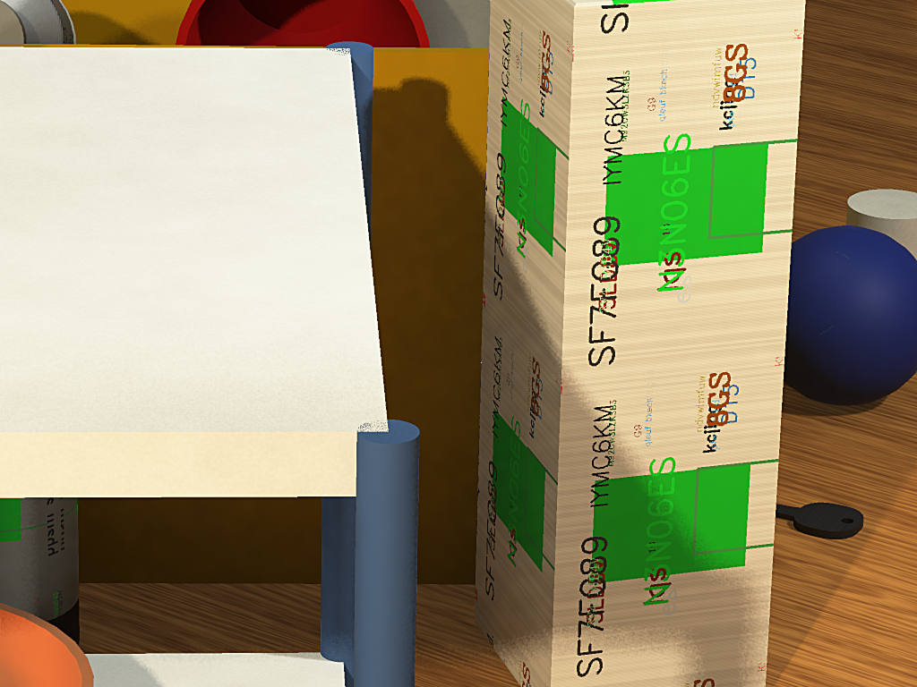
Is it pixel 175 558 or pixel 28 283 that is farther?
pixel 175 558

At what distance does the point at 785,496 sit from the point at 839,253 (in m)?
0.094

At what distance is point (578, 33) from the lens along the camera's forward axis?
3.200 ft

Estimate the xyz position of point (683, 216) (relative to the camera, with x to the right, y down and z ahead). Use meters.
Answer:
(0.061, -0.034, 1.005)

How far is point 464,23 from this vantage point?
4.021 ft

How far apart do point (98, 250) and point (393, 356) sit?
0.892 feet

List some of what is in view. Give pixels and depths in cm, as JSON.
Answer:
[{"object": "key", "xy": [823, 520], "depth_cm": 118.1}]

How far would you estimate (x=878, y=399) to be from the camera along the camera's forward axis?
1269 mm

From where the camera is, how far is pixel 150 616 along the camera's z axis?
3.649 feet

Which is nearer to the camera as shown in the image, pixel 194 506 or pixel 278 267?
pixel 278 267

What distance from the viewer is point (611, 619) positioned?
104.4 centimetres

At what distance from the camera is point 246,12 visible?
1235 mm

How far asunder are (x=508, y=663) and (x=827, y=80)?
598 mm

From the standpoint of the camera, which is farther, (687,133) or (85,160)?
(687,133)

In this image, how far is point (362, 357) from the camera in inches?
31.04

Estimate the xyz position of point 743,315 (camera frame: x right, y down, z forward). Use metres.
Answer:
(0.078, -0.008, 1.021)

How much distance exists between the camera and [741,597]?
105.4 centimetres

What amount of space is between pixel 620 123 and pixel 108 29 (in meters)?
0.527
